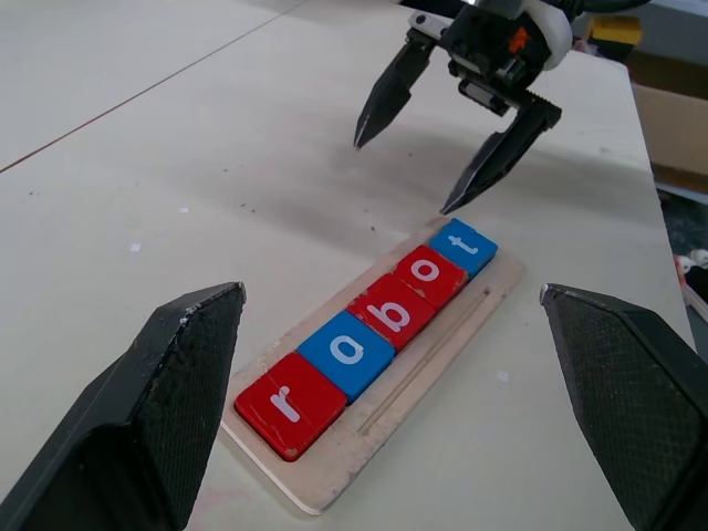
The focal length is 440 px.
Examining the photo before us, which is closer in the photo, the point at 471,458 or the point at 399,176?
the point at 471,458

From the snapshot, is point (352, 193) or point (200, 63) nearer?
point (352, 193)

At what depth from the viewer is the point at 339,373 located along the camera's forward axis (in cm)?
17.4

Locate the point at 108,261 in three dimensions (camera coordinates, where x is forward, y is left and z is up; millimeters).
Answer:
(197, 112, 2)

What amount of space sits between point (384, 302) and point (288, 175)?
110 mm

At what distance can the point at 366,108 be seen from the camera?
28.0cm

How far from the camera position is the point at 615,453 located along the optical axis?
0.075 meters

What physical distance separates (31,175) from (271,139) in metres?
0.137

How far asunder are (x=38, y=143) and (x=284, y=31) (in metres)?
0.272

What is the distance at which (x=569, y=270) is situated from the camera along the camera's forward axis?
25.2cm

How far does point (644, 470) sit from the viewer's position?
6.7cm

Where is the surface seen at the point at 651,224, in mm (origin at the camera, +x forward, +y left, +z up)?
(301, -209, 30)

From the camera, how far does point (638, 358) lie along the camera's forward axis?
0.069 metres

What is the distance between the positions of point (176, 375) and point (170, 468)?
1.4cm

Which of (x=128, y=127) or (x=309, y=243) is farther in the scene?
(x=128, y=127)

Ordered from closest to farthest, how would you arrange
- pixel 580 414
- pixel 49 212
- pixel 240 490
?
pixel 580 414, pixel 240 490, pixel 49 212

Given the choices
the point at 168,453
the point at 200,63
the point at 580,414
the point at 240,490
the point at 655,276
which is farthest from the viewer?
the point at 200,63

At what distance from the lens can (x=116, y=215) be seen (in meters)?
0.218

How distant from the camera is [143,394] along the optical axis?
60 mm

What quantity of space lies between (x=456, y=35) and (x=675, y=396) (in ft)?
0.748

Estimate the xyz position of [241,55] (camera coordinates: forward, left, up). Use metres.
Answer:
(0.375, 0.097, 0.184)

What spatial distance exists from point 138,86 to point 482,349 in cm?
29.1

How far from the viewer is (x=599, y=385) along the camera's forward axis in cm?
8.0
